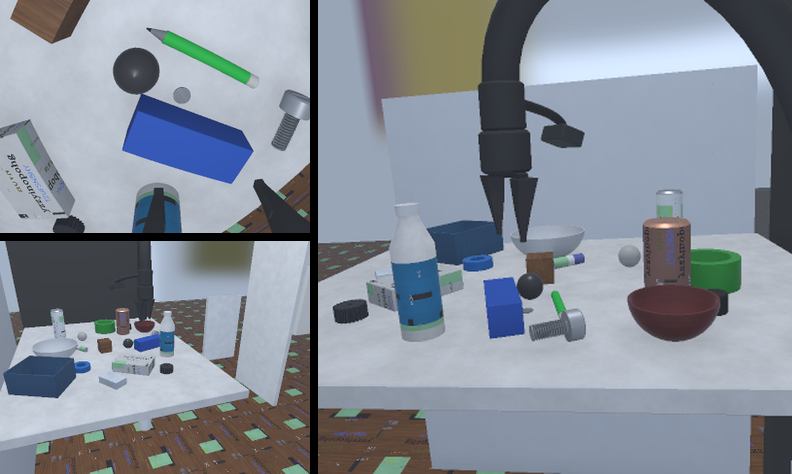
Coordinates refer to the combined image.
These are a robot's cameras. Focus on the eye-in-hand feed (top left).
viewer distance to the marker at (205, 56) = 22 cm
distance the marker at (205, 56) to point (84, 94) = 13 cm
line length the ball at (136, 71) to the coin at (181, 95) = 7 cm
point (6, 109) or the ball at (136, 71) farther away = point (6, 109)
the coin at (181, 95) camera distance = 25 cm
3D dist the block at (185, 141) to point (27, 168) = 19 cm
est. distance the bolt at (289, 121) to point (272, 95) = 4 cm
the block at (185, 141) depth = 22 cm
